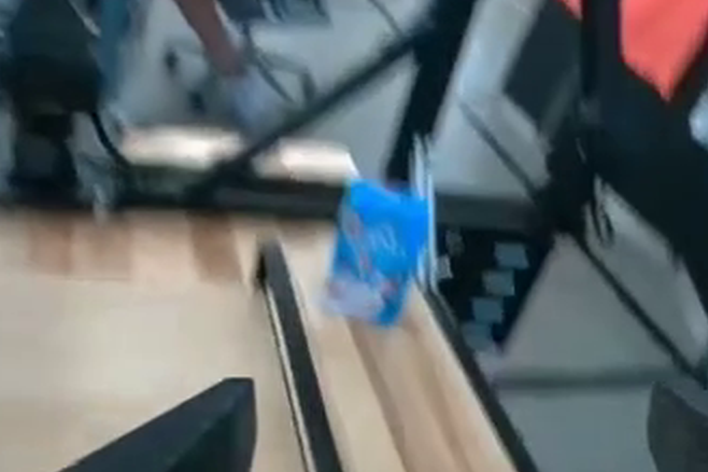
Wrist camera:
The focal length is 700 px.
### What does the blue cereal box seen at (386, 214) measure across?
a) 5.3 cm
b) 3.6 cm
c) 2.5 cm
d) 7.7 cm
d) 7.7 cm

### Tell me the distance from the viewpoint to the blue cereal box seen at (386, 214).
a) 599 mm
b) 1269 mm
a) 599 mm

